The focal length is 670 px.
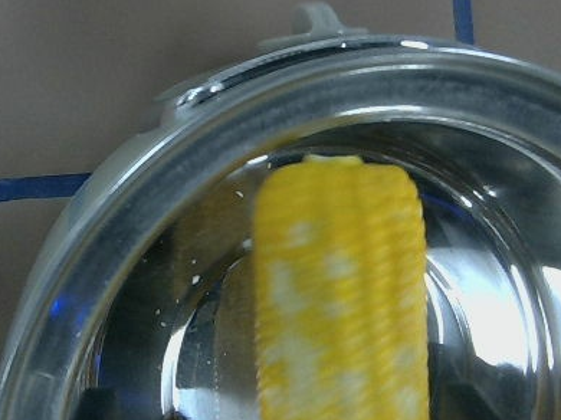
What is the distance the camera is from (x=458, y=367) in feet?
1.007

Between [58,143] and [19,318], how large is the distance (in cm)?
13.2

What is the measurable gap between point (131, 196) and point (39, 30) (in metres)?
0.146

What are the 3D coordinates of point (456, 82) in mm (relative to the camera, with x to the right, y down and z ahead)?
(52, -38, 198)

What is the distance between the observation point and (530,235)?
0.270m

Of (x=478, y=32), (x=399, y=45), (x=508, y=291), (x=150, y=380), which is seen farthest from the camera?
(x=478, y=32)

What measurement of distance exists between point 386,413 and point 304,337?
0.117 feet

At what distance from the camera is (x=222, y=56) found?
0.305 m

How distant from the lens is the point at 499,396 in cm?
30.3

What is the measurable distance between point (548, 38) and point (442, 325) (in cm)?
16.1

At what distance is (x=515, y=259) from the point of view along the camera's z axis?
282mm

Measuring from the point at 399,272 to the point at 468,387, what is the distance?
0.198 ft

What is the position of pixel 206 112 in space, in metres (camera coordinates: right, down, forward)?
(-0.020, -0.027, 0.180)

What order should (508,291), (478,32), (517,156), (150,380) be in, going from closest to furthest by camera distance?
(517,156), (150,380), (508,291), (478,32)

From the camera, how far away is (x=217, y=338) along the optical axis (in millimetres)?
282

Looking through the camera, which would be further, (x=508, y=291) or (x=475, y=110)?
(x=508, y=291)

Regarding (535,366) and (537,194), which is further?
(535,366)

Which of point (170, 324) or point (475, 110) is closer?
point (475, 110)

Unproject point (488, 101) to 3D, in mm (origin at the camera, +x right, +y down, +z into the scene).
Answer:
(62, -33, 204)

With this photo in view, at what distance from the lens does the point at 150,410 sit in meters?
0.272

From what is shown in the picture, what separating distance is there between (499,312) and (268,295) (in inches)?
5.18

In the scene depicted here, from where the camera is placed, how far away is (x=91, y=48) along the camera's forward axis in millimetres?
289

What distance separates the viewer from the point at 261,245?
0.693 ft
